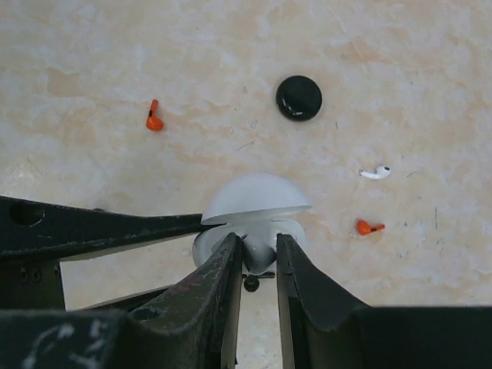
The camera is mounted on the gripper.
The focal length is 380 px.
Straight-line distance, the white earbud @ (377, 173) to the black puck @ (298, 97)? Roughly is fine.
around 119 mm

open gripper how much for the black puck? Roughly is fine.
around 48 mm

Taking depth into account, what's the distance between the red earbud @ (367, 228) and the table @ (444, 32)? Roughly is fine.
around 270 mm

